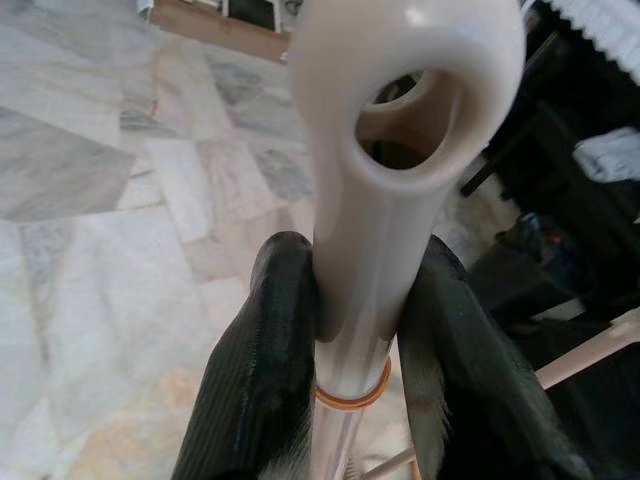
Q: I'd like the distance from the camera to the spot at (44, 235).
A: 0.848 metres
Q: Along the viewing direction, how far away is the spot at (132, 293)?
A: 0.855 metres
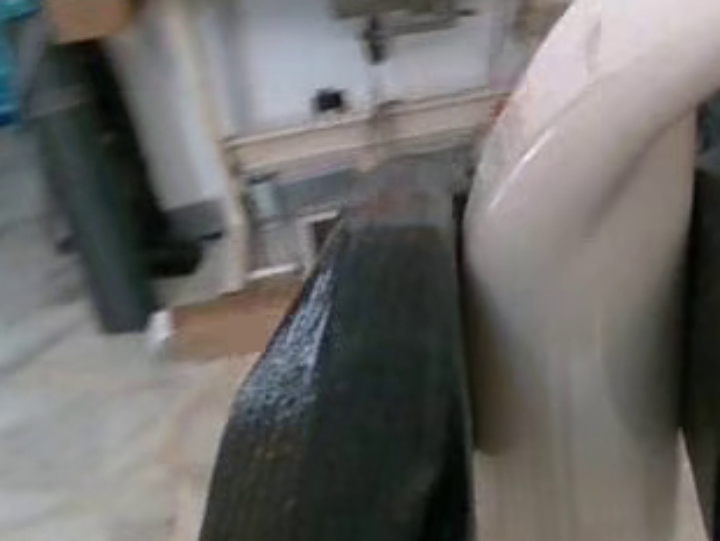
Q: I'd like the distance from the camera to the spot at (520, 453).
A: 0.086 metres
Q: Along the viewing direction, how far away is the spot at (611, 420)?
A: 0.081 metres
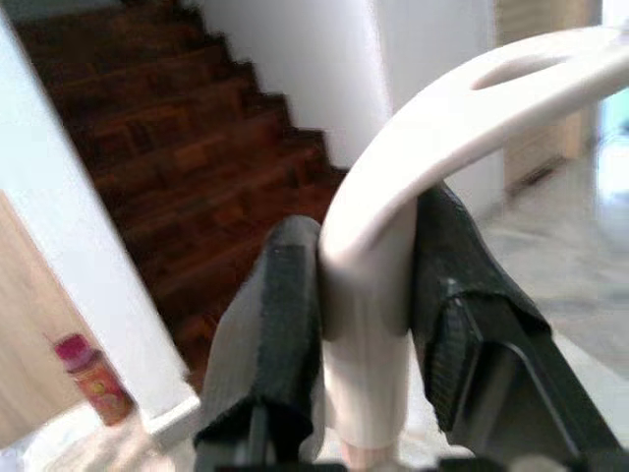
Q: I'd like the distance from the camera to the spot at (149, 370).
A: 0.995 metres
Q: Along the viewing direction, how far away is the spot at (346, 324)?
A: 0.081 metres
